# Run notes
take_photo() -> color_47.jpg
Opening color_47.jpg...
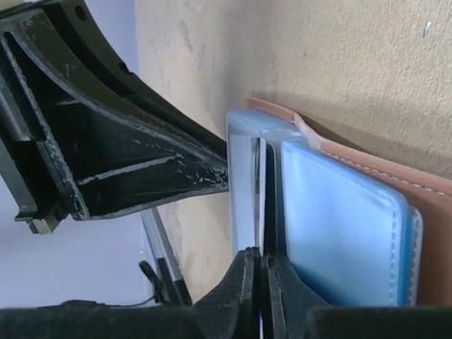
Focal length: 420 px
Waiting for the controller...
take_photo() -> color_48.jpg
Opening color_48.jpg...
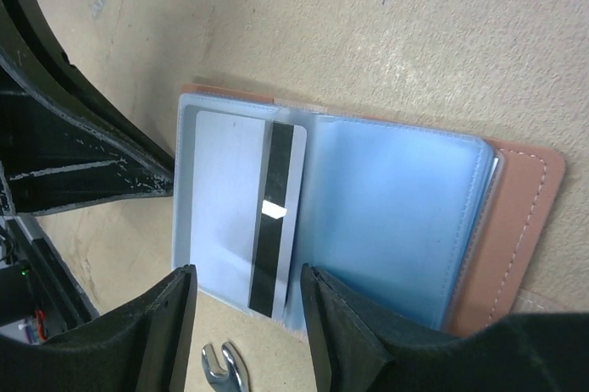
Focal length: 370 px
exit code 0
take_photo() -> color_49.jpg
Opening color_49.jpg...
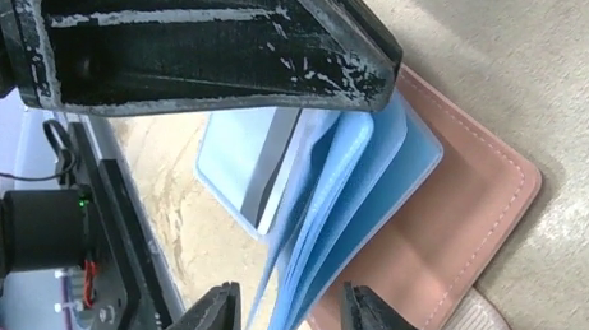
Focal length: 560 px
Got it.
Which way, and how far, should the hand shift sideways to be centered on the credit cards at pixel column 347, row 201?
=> right by 1.7 centimeters
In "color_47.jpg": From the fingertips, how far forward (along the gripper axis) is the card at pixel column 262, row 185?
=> 1.8 centimeters
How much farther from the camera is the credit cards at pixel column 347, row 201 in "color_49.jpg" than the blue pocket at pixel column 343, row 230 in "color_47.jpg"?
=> 5.2 centimeters
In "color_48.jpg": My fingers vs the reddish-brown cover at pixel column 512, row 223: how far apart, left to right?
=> right by 7.8 centimeters
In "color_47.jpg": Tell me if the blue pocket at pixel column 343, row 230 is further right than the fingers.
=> yes
